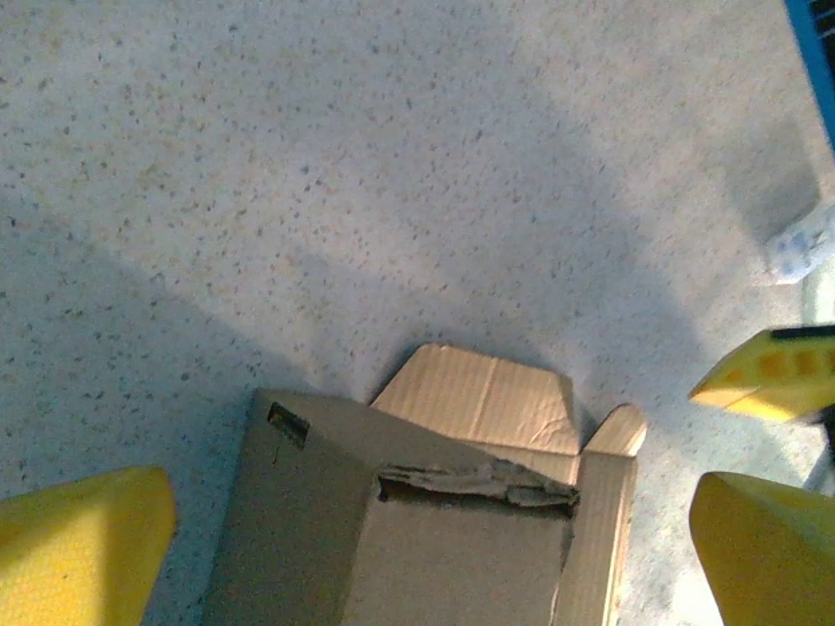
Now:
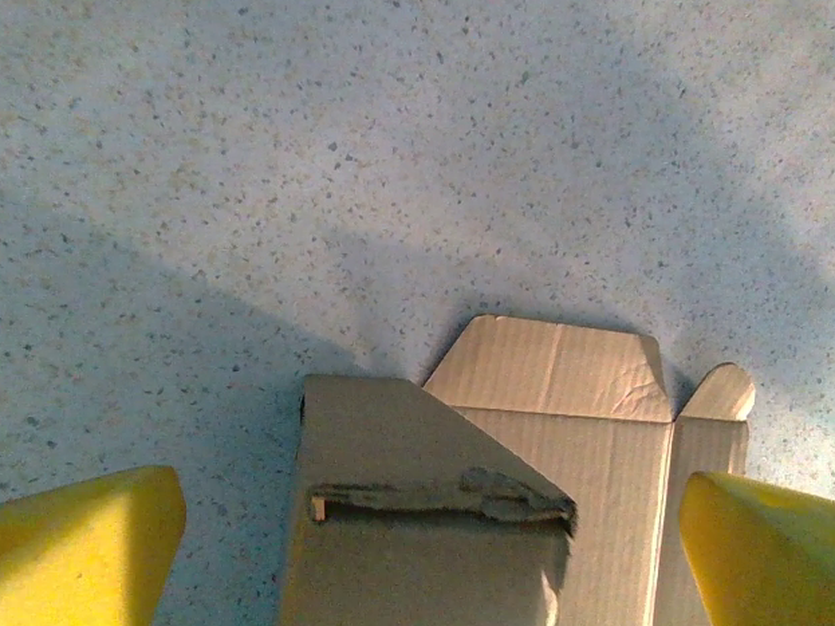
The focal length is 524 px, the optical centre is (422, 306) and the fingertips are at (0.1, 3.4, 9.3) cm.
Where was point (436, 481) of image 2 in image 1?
[475, 469]
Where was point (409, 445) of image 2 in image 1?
[431, 442]
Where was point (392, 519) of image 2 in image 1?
[438, 500]
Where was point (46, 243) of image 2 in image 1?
out of view
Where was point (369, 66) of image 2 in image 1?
[346, 101]
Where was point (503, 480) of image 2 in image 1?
[522, 471]
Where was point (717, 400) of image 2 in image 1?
[615, 436]
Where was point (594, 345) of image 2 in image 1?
[521, 379]
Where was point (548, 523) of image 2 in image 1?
[557, 508]
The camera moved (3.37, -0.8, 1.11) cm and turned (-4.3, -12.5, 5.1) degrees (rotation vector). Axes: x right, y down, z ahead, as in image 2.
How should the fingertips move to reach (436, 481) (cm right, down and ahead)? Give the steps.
Match in image 1: (475, 469)
Lens distortion: small
Without the rotation = (475, 469) rotated by (4.3, 12.5, -5.1) degrees = (606, 423)
Disparity in x = 606 − 436 = 170 px
Pixels from centre = 606 − 422 = 184 px
Depth = (focal length × move right − pixels from centre × move ahead) ÷ disparity = (524 × 3.37 − 184 × 1.11) ÷ 170 = (1765.88 − 204.24) ÷ 170 = 1561.64 ÷ 170 = 9.2 cm
Right of the camera = (x − centre x) × depth ÷ focal length = (436 − 422) × 9.2 ÷ 524 = 0.2 cm
Down from the camera = (y − centre y) × depth ÷ focal length = (481 − 306) × 9.2 ÷ 524 = 3.1 cm
Offset = (right, down, depth) − fingertips = (0.2, 3.1, 9.2) − (0.1, 3.4, 9.3) = (0.1, -0.3, -0.1) cm
Between the fingers? yes
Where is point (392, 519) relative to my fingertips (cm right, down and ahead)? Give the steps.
Match in image 1: (438, 500)
Lens distortion: small
Without the rotation = (438, 500) rotated by (4.3, 12.5, -5.1) degrees = (569, 455)
Disparity in x = 569 − 392 = 177 px
Pixels from centre = 569 − 422 = 147 px
Depth = (focal length × move right − pixels from centre × move ahead) ÷ disparity = (524 × 3.37 − 147 × 1.11) ÷ 177 = (1765.88 − 163.17) ÷ 177 = 1602.71 ÷ 177 = 9.1 cm
Right of the camera = (x − centre x) × depth ÷ focal length = (392 − 422) × 9.1 ÷ 524 = -0.5 cm
Down from the camera = (y − centre y) × depth ÷ focal length = (519 − 306) × 9.1 ÷ 524 = 3.7 cm
Offset = (right, down, depth) − fingertips = (-0.5, 3.7, 9.1) − (0.1, 3.4, 9.3) = (-0.6, 0.3, -0.2) cm
Between the fingers? yes
